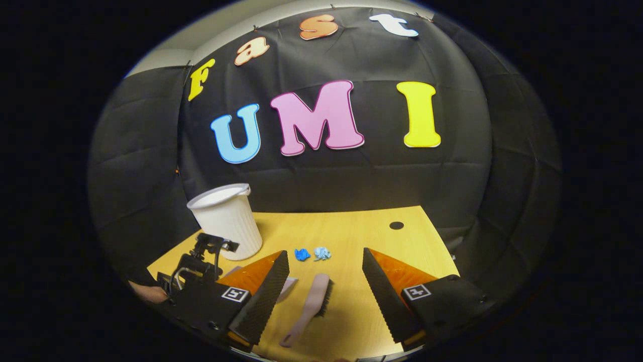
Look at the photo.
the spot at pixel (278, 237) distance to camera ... 0.563 m
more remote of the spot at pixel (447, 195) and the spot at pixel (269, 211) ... the spot at pixel (269, 211)
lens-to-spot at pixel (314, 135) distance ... 0.525 m
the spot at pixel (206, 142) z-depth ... 0.653 m
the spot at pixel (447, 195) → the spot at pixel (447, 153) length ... 0.194 m
